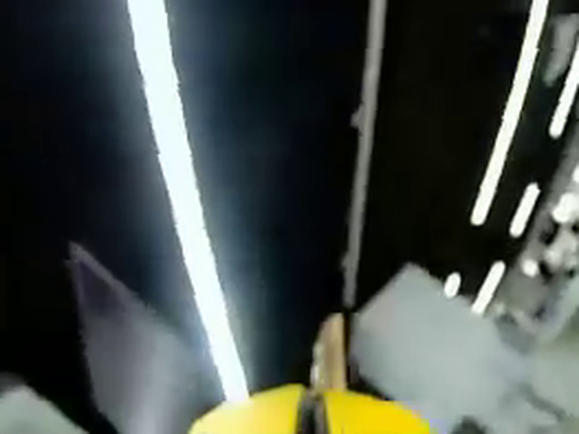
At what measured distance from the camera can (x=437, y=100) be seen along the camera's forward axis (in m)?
3.728

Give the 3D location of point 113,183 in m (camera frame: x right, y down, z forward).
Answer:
(-0.915, -0.162, 2.304)

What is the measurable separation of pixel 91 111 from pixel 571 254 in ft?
14.994

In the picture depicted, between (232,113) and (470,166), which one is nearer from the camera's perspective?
(232,113)

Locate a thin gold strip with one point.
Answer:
[326,355]

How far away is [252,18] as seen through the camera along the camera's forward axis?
2306 mm

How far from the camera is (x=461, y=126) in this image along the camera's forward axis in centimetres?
420.9

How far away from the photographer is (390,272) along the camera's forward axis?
4.821m

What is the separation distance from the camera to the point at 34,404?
229.8cm

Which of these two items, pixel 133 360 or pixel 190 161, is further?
pixel 190 161

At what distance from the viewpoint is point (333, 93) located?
9.851ft

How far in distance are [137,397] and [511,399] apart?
126.55 inches

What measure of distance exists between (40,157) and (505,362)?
3.951 metres

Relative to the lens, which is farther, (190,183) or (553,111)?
(553,111)

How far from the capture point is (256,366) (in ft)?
13.955

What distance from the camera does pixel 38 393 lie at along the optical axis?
2.350m

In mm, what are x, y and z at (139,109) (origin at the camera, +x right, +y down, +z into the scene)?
(-746, -524, 2190)

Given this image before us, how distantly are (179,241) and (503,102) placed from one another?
3.736 metres
